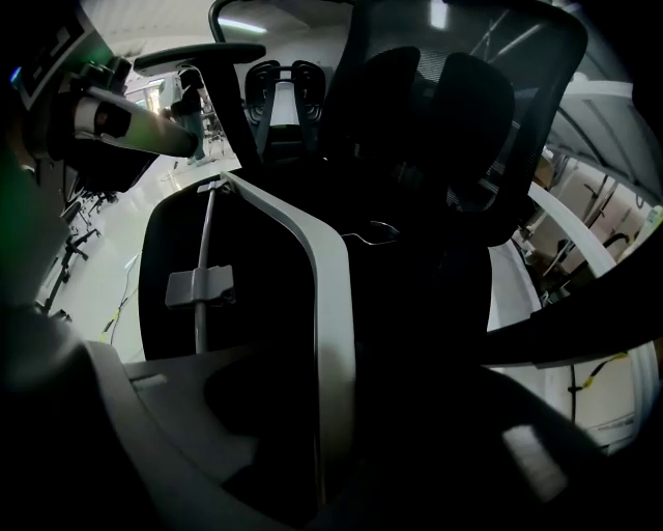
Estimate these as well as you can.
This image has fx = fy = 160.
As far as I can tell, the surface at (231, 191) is 0.198m from the camera.
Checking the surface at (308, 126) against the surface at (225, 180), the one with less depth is the surface at (225, 180).
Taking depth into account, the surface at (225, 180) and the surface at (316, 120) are 0.531m apart.
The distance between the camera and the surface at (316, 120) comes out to 0.488m.
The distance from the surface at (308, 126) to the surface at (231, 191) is 0.477m.
